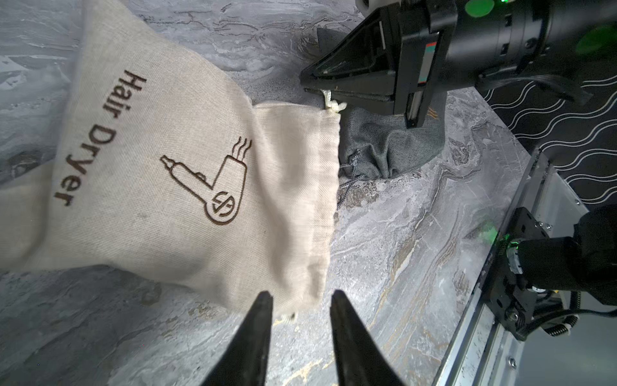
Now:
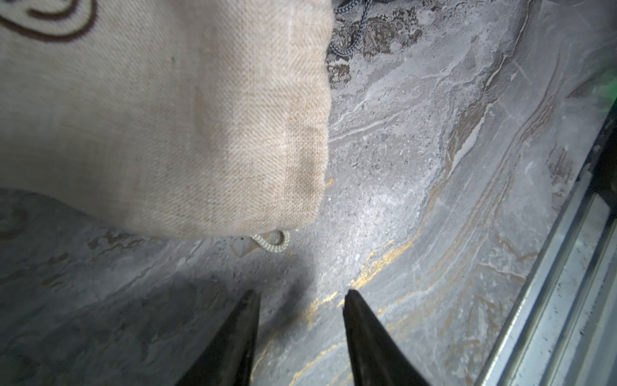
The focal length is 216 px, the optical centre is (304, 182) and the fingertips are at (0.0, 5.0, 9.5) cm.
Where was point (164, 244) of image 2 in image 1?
[228, 315]
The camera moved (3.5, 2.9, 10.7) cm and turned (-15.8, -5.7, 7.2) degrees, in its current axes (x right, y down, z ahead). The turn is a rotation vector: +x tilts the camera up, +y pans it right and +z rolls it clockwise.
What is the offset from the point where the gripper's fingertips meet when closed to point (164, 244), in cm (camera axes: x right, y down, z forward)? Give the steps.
Match in image 1: (228, 315)
Lens distortion: small
Corrected for the turn = (228, 315) rotated by (15.8, 5.7, -7.2) degrees = (270, 247)
Shift in x = 270 - 164 = 106 px
Pixels from centre = 270 - 304 = -34 px
Depth = (focal length * move right - pixels from centre * move ahead) / shift = (216 * 3.5 - (-34) * 10.7) / 106 = (756 - (-363.8)) / 106 = 1119.8 / 106 = 10.6 cm
Right of the camera: about -6.9 cm
Down from the camera: about 2.8 cm
From the fingertips = (right, down, depth) - fingertips = (-6.9, 2.8, 10.6) - (0.0, 5.0, 9.5) = (-6.9, -2.2, 1.1) cm
Would closing now pinch that exact spot? no
